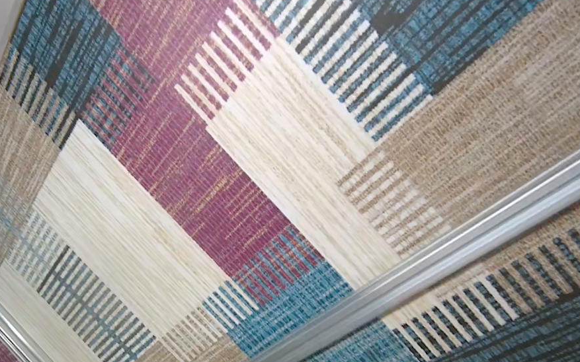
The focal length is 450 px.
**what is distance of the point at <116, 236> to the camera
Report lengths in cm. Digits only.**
66.6

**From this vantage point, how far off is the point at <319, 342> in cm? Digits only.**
56.9

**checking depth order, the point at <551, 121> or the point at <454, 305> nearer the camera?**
point at <551, 121>

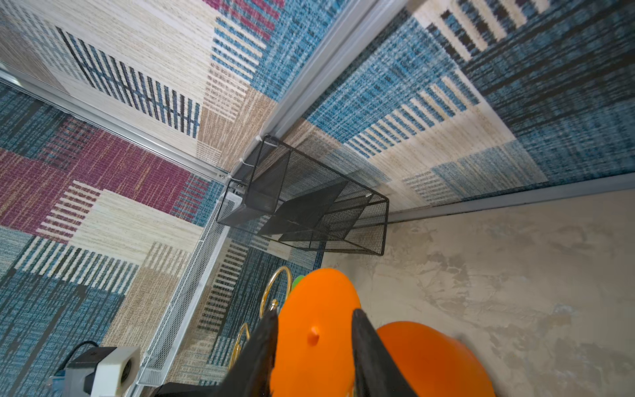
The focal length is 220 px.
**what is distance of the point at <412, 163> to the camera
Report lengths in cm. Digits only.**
42.2

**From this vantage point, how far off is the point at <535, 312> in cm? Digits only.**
29.9

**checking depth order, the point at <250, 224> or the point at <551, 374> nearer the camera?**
point at <551, 374>

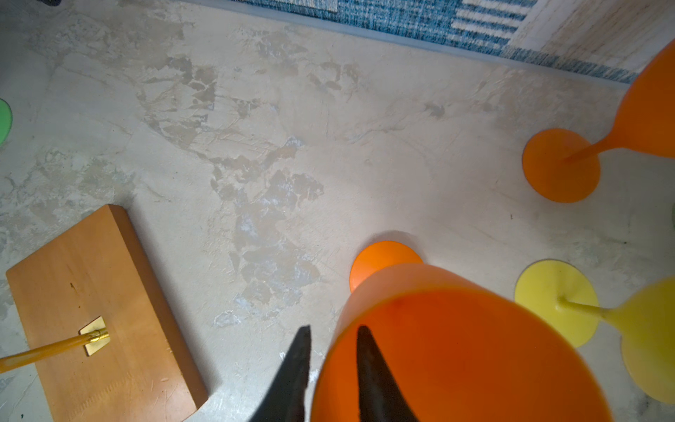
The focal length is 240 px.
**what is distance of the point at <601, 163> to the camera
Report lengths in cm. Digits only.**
24.6

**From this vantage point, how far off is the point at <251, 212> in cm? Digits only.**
25.8

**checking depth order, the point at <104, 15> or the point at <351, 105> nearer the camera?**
point at <351, 105>

